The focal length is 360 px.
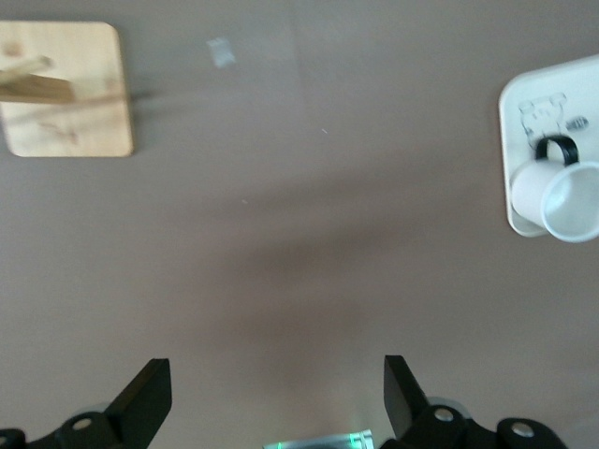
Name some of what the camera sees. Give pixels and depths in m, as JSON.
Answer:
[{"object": "cup", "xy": [562, 196], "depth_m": 0.501}]

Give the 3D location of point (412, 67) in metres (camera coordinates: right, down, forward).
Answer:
(0.140, -0.205, 0.460)

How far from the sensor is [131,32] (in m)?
0.447

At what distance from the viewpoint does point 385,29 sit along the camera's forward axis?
447 mm

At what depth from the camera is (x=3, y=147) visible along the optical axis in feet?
1.602

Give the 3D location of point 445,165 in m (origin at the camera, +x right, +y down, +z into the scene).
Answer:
(0.197, -0.087, 0.496)

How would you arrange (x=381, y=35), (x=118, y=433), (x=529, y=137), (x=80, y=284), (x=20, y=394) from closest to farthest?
1. (x=118, y=433)
2. (x=381, y=35)
3. (x=529, y=137)
4. (x=80, y=284)
5. (x=20, y=394)

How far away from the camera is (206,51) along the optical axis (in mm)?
454

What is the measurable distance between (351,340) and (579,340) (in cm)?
36.9

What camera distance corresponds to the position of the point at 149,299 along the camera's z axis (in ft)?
1.823

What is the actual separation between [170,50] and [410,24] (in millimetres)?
300

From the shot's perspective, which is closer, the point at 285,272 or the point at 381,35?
the point at 381,35

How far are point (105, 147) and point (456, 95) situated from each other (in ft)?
1.536

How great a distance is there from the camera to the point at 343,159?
494mm

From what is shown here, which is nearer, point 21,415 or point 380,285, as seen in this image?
point 380,285

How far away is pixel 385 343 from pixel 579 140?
1.311ft

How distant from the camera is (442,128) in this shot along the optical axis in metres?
0.482

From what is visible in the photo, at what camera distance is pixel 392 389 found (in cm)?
13.4
